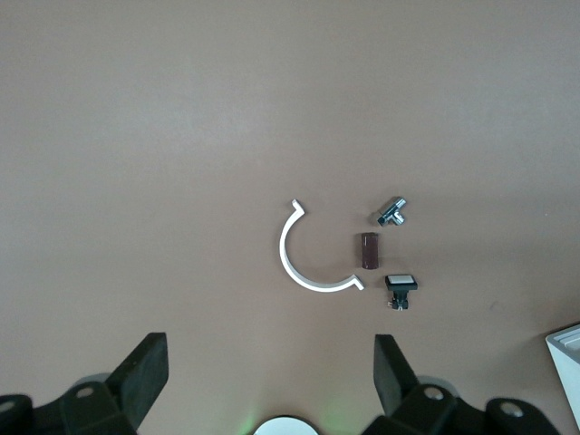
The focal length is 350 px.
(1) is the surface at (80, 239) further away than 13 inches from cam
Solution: yes
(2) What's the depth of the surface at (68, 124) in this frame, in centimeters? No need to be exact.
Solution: 63 centimeters
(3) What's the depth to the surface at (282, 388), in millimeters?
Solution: 700 millimeters
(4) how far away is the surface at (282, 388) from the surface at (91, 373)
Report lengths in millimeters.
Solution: 397 millimeters
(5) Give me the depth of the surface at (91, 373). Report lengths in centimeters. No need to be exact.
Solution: 72 centimeters
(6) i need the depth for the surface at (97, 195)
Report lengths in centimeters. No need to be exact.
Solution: 65 centimeters
